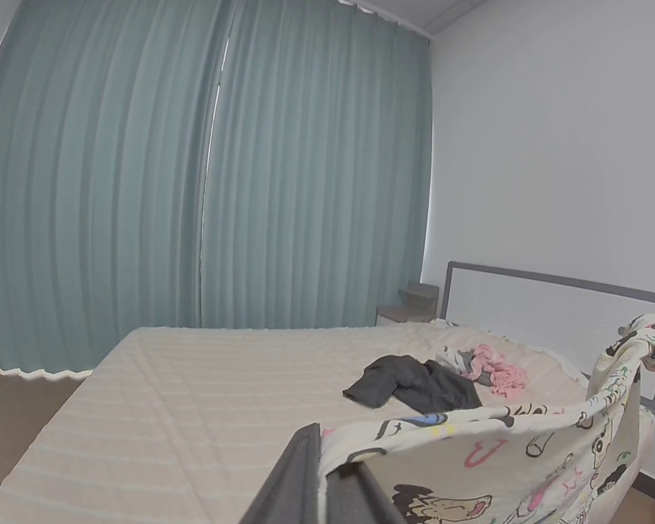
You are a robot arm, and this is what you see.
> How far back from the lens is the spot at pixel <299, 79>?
approx. 1.705 m
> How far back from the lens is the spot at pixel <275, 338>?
approx. 1.338 m
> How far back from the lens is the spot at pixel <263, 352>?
approx. 1.147 m
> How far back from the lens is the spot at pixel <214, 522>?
approx. 0.318 m
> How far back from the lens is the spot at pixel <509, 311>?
approx. 1.410 m
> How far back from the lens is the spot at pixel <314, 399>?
approx. 0.789 m
